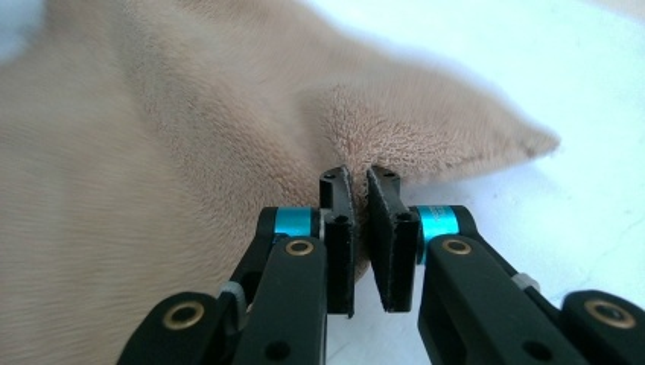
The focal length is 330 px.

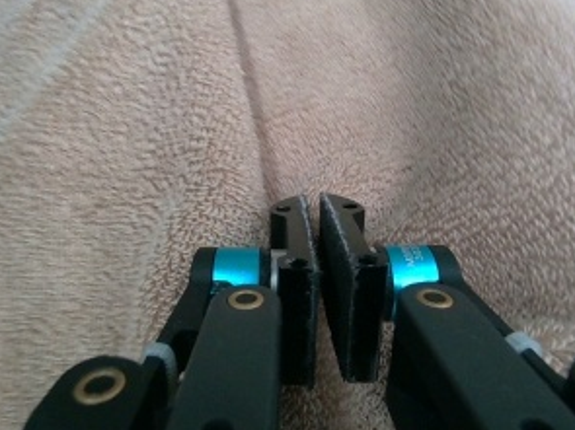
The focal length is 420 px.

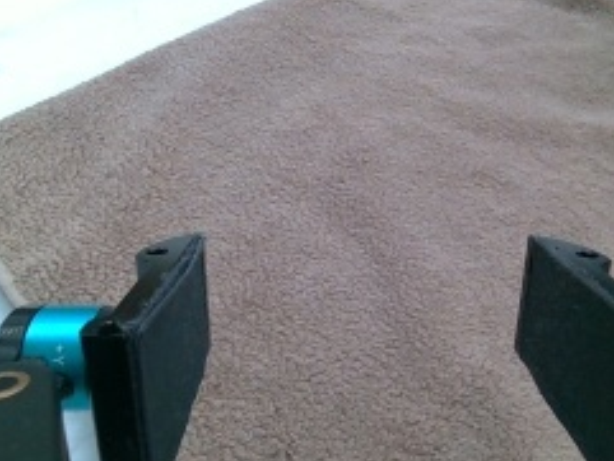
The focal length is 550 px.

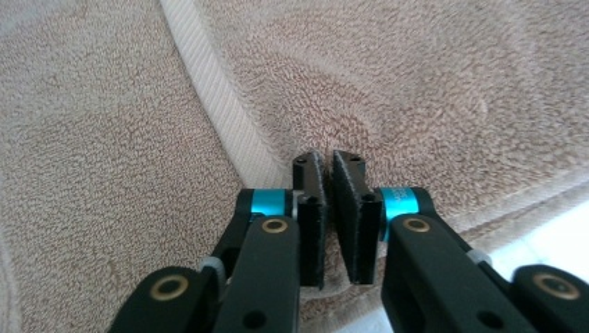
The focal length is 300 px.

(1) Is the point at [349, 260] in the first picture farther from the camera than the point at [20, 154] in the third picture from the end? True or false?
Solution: False
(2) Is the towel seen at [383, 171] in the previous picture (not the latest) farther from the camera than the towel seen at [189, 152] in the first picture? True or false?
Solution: True
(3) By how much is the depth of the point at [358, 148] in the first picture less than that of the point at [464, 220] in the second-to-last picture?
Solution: 7.5cm
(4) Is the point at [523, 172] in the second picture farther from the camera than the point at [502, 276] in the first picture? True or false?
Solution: True
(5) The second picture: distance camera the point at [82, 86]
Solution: 14.2cm
